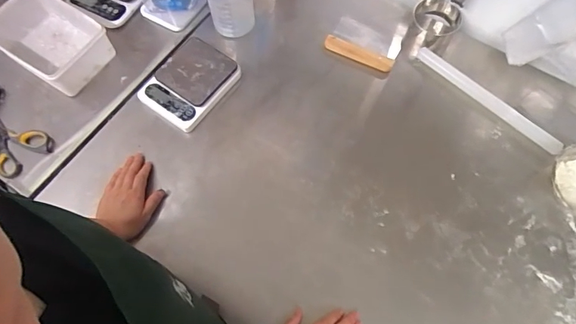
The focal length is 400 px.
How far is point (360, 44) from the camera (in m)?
0.842
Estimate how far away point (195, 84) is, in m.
0.772
